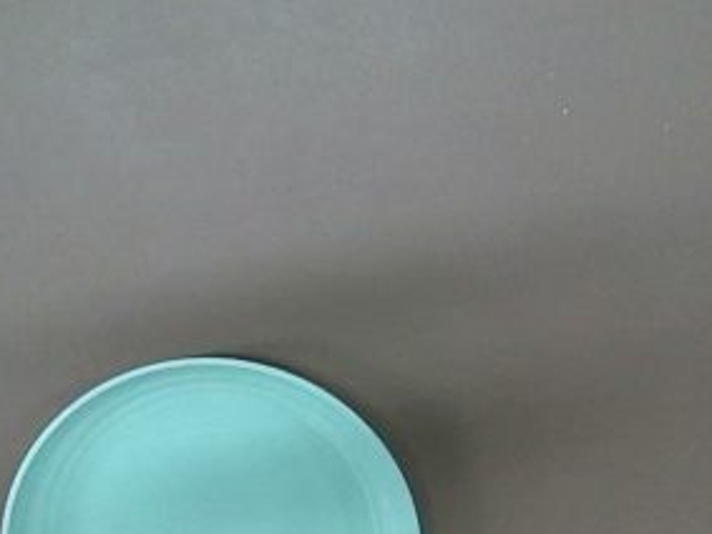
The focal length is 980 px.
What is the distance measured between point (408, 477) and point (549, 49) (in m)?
0.21

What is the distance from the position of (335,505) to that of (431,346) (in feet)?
0.30

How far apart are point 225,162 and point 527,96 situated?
5.55 inches

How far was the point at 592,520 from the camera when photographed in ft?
1.59

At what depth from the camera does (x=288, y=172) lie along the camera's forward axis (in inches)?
17.86

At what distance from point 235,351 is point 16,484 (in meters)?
0.12

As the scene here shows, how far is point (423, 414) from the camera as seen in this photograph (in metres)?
0.47

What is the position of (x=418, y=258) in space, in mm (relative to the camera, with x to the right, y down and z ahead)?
(29, -3, 462)

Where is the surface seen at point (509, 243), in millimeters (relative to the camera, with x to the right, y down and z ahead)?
(72, -10, 465)

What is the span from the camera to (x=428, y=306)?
1.527ft

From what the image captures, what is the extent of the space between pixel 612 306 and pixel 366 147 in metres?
0.14

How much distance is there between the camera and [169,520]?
46.5cm

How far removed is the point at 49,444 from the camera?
1.442 ft

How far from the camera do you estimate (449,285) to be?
46.5 centimetres

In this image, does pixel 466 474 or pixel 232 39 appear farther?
pixel 466 474

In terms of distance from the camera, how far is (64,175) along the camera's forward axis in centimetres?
44.7

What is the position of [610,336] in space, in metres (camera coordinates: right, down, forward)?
(0.123, 0.034, 0.473)

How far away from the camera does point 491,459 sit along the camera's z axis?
47.6 cm

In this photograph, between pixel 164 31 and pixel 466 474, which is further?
pixel 466 474

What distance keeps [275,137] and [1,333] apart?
0.16m
